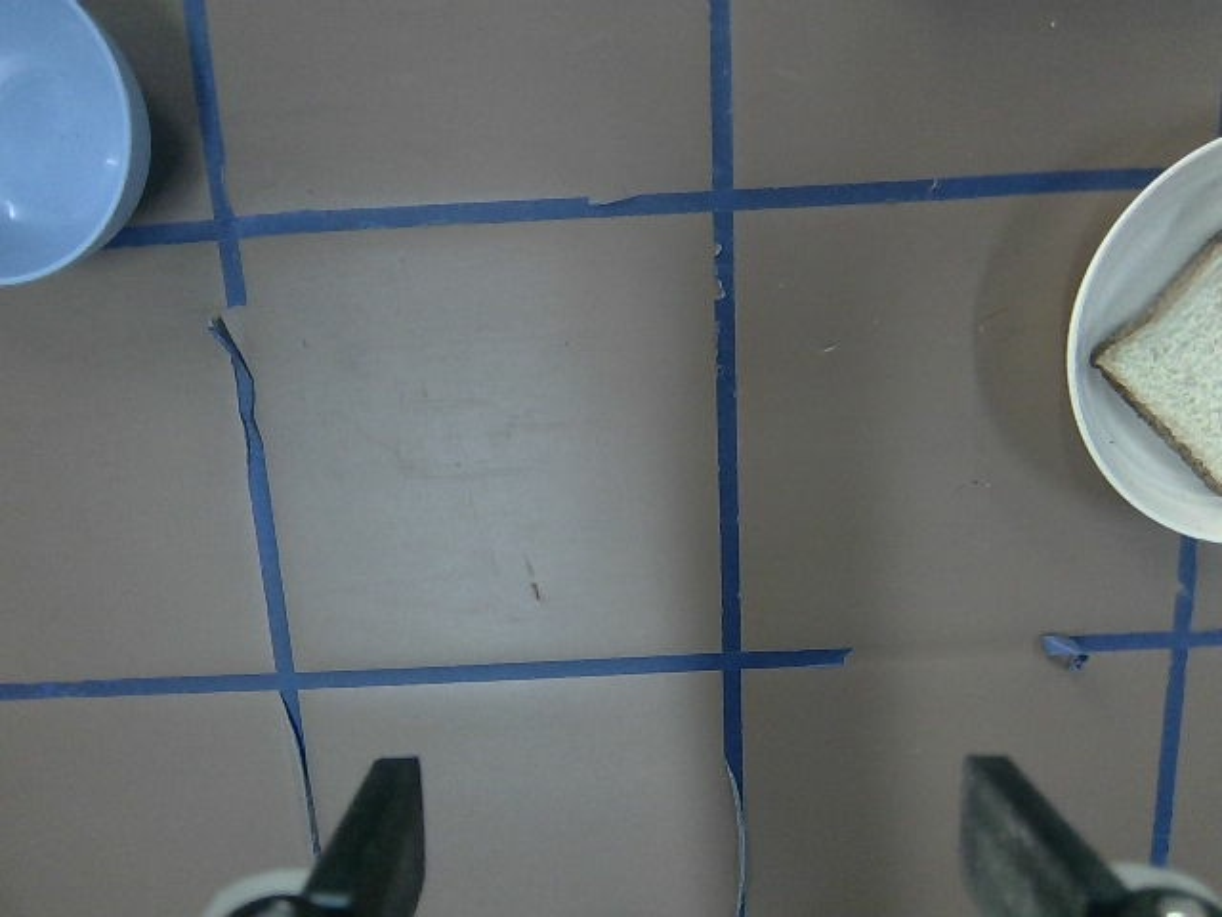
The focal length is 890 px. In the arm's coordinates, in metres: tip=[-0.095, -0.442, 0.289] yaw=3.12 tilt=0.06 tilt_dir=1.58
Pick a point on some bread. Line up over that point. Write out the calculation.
Bread: at (1159, 362)
Spot straight below the gripper: (643, 475)
Offset right in the image ~ 0.247 m
Offset up in the image ~ 0.052 m
Image right, in the arm's axes = (cos(yaw), sin(yaw)) = (cos(3.12), sin(3.12)) = (-1.000, 0.022)
Image up, in the arm's axes = (-sin(yaw), cos(yaw)) = (-0.022, -1.000)
Move = offset right * image right + offset up * image up = 0.247 * (-1.000, 0.022) + 0.052 * (-0.022, -1.000) = (-0.248, -0.047) m
New position = tip + move = (-0.095, -0.442) + (-0.248, -0.047) = (-0.343, -0.489) m
Distance to move = sqrt((-0.248)**2 + (-0.047)**2) = 0.252 m
Lined up to begin with (within 0.02 m)? 0.252 >= 0.02, so no
